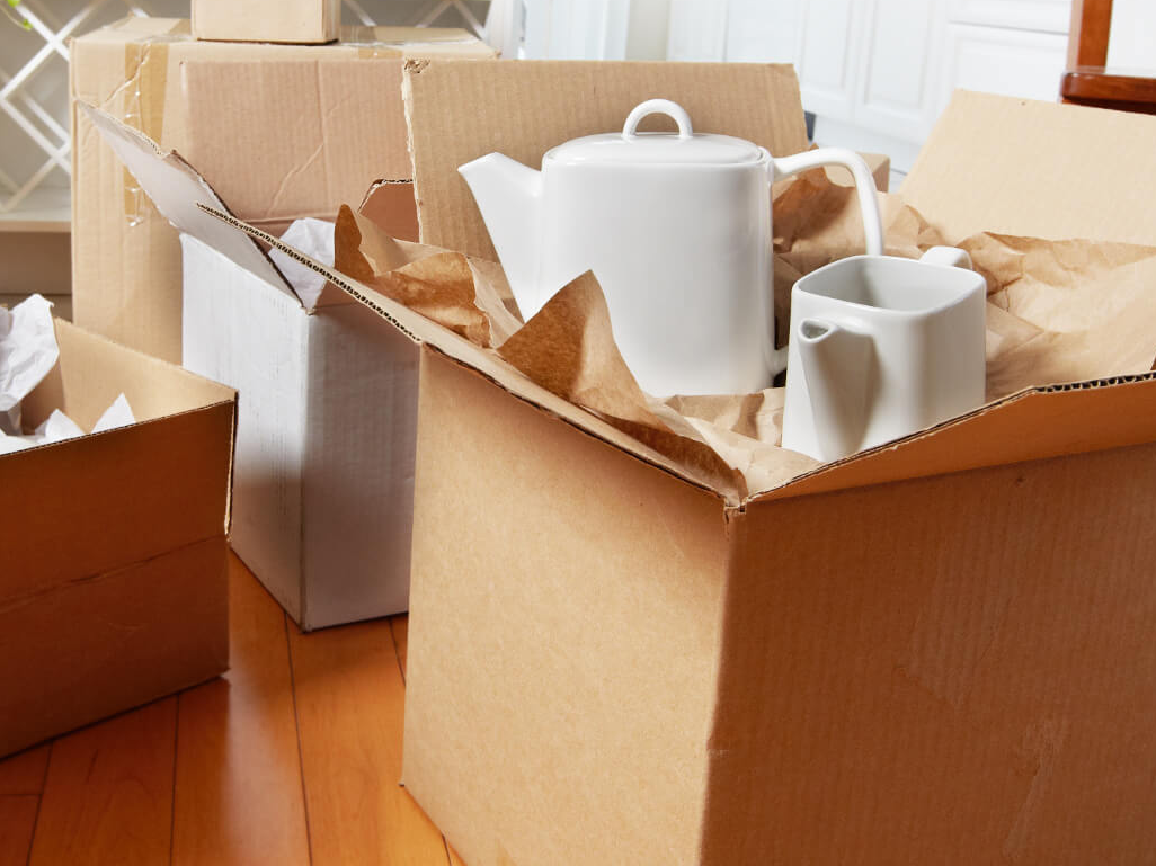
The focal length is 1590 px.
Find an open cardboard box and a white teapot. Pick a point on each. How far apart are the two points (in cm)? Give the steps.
Open cardboard box: at (28, 559), depth ≈ 87.5 cm
White teapot: at (657, 241), depth ≈ 73.2 cm
Offset across the image ≈ 36.5 cm
Depth offset = 87.5 - 73.2 = 14.3 cm
Distance = √(offset across the image² + depth offset²) = √(36.5² + 14.3²) = 39.2 cm
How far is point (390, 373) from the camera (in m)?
1.054
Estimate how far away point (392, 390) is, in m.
1.058
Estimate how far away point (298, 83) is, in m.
1.172
